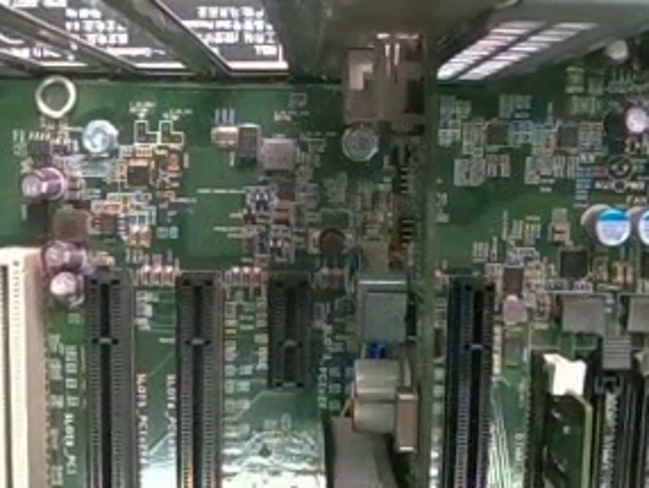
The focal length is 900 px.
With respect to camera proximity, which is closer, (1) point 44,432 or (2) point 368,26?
(2) point 368,26

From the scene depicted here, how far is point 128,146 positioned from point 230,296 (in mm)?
41

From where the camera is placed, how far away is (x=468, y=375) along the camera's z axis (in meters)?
0.204

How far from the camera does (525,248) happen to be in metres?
0.205

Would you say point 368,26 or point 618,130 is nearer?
point 368,26

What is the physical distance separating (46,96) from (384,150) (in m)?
0.077

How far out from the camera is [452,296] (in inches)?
7.97

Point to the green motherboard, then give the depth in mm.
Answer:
(262,180), 204 mm

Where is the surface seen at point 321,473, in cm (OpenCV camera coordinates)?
(-0.1, 5.4, 20.9)

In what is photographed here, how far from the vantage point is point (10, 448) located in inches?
7.77

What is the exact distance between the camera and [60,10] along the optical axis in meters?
0.117

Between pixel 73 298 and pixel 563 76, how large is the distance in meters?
0.121

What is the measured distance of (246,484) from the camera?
0.209 metres

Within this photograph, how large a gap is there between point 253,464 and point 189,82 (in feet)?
0.292

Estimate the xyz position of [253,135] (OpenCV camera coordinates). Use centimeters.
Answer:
(-1.6, -2.5, 20.3)

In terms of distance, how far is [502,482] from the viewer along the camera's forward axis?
0.209 m

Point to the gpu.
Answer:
(366, 486)

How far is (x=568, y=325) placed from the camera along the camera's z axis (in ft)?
0.667
